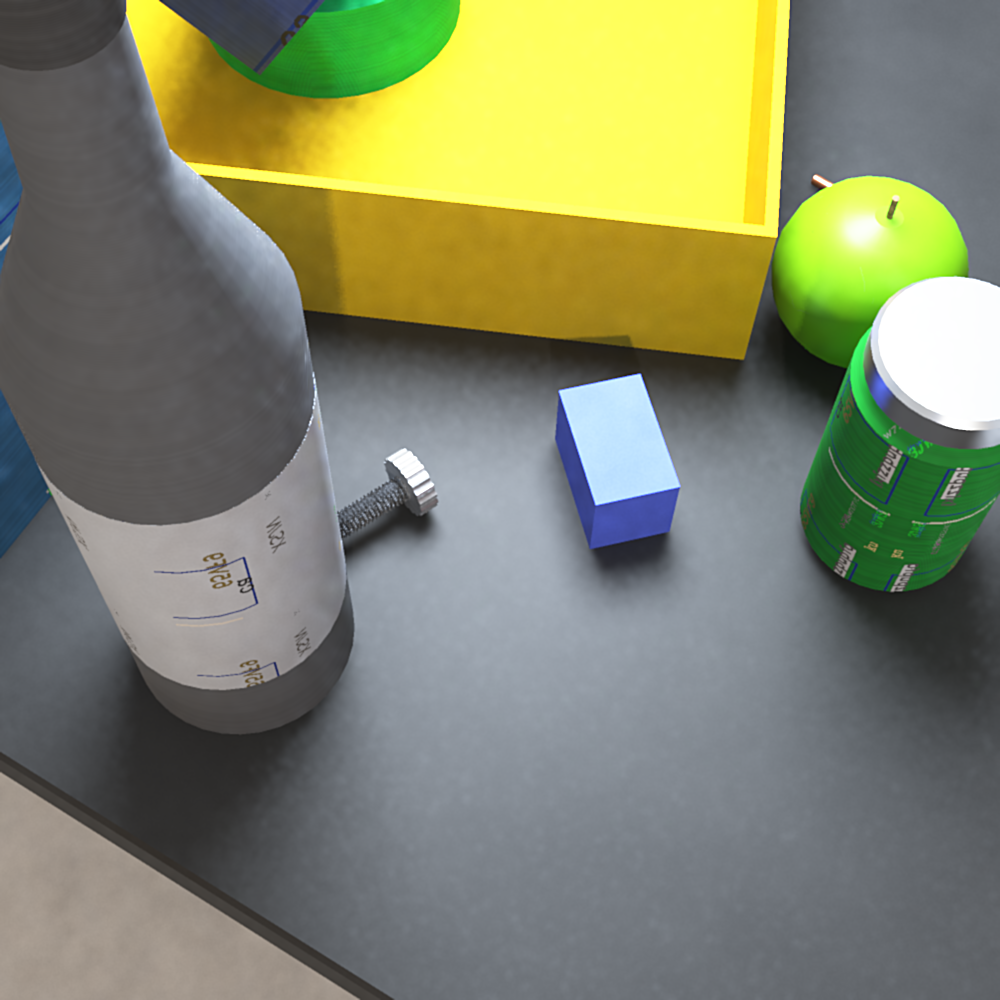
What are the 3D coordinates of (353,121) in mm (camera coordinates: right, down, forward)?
(-62, -159, 648)

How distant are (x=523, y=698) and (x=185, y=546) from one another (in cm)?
16.6

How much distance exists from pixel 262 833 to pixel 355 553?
10.6cm

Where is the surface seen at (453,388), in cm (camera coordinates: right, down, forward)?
(-1.8, -4.3, 58.8)

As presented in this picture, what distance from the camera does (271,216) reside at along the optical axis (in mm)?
556

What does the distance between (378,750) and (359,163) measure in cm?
25.4

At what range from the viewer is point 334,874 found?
1.630 feet

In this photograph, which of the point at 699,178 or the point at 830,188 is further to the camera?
the point at 699,178

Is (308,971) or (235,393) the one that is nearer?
(235,393)

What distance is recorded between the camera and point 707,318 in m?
0.576

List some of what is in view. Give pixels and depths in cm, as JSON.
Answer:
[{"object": "jar", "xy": [911, 439], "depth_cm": 46.7}]

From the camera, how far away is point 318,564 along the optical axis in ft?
1.492

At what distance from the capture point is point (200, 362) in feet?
1.144

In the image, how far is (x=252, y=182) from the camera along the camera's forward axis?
54.1 centimetres

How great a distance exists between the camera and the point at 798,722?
0.524 metres

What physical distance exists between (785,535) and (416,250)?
0.170 meters

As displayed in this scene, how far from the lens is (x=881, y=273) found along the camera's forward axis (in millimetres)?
541

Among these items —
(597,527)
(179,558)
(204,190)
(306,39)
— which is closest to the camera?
(204,190)
